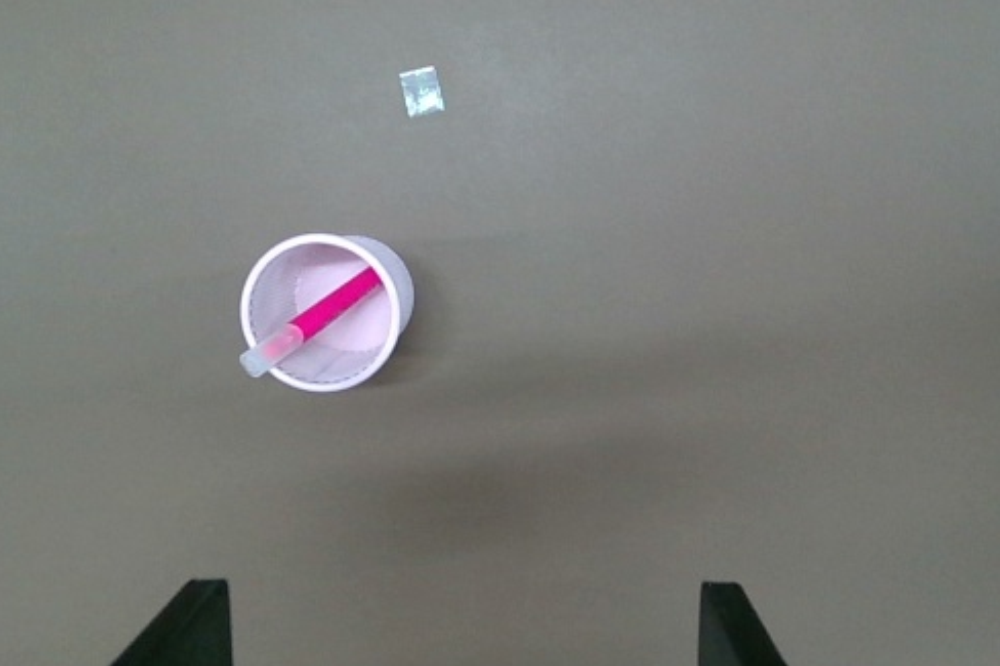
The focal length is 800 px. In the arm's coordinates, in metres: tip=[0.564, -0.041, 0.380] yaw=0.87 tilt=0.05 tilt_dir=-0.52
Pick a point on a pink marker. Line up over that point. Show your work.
Pink marker: pixel (310, 322)
Going straight down, the gripper lands at: (498, 312)
Gap right in the picture ≈ -0.108 m
Gap up in the picture ≈ 0.010 m
Picture right, in the arm's axes = (cos(yaw), sin(yaw)) = (cos(0.87), sin(0.87)) = (0.645, 0.764)
Picture up, in the arm's axes = (-sin(yaw), cos(yaw)) = (-0.764, 0.645)
Move = gap right × picture right + gap up × picture up = -0.108 × (0.645, 0.764) + 0.010 × (-0.764, 0.645) = (-0.077, -0.076) m
Goal = tip + move = (0.564, -0.041) + (-0.077, -0.076) = (0.487, -0.117) m
Distance to move = √((-0.077)² + (-0.076)²) = 0.108 m
Lined up before the move (within 0.02 m)? 0.108 ≥ 0.02, so no
